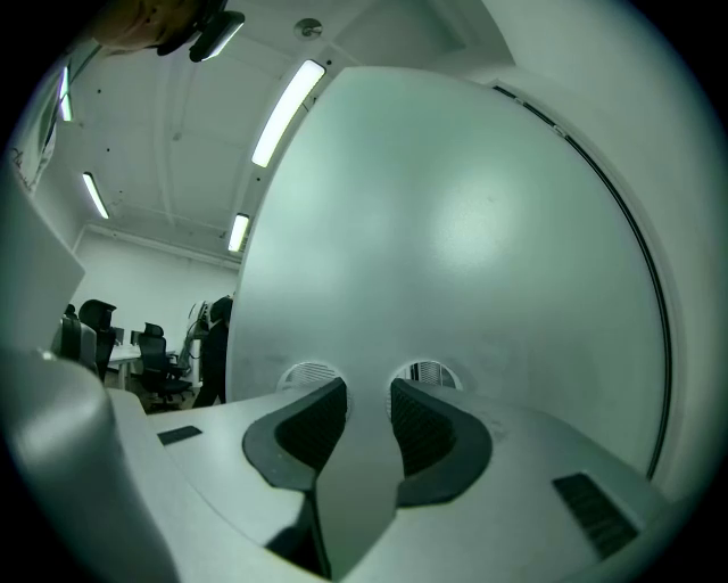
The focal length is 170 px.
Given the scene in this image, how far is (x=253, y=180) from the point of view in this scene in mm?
2283

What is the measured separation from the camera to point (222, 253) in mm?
3361

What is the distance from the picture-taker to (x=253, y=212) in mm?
2932

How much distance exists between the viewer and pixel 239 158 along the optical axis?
183.6 cm

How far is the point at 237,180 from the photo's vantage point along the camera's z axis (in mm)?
2165

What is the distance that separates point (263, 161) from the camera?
1315mm
